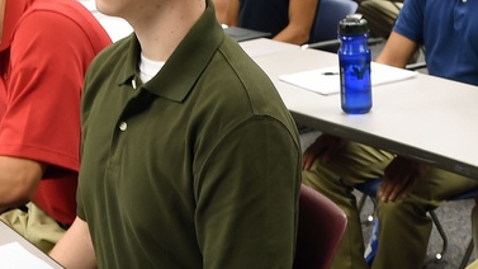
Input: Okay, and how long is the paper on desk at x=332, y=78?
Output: Approx. 27 cm.
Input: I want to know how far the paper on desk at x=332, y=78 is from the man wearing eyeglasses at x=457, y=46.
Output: Approx. 40 cm.
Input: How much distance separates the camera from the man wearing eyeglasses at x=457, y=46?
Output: Approx. 290 cm.
